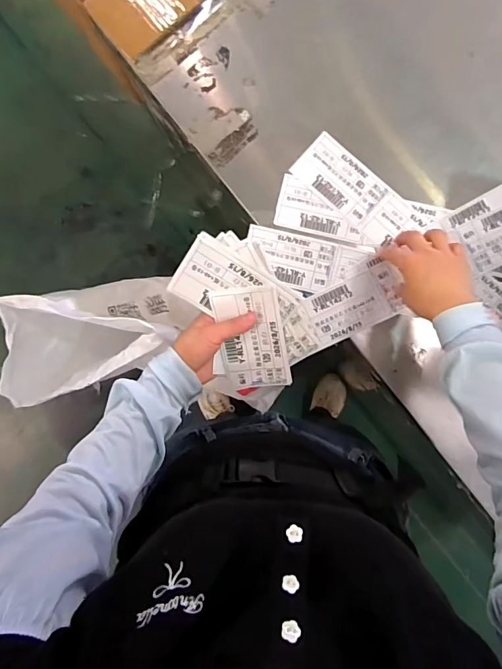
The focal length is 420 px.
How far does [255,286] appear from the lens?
462 millimetres

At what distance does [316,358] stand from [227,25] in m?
0.912

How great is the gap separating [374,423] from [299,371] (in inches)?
11.16

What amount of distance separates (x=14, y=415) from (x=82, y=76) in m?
1.227

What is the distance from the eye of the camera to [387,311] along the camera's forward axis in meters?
0.601

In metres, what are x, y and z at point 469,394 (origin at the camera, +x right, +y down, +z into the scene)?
(0.204, 0.056, 0.396)

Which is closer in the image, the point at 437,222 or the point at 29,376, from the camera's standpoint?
the point at 437,222

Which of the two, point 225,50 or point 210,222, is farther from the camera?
point 210,222

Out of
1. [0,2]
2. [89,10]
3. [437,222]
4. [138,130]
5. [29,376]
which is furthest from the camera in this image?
[0,2]

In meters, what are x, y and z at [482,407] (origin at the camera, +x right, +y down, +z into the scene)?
(0.209, 0.066, 0.384)

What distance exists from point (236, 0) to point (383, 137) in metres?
0.301

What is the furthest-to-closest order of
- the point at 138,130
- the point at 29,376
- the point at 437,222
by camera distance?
1. the point at 138,130
2. the point at 29,376
3. the point at 437,222

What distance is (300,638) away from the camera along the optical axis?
23.1 centimetres

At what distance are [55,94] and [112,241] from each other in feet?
1.909

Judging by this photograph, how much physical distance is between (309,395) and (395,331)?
788 mm

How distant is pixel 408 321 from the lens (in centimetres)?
59.4

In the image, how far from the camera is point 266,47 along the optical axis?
2.035 feet

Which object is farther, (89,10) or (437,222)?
(89,10)

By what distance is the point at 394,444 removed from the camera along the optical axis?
1303mm

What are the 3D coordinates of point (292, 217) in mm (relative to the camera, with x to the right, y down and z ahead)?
(61, -170, 616)

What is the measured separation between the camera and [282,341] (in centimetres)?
48.7

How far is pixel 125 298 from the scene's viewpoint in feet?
2.961

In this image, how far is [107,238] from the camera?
1475 millimetres
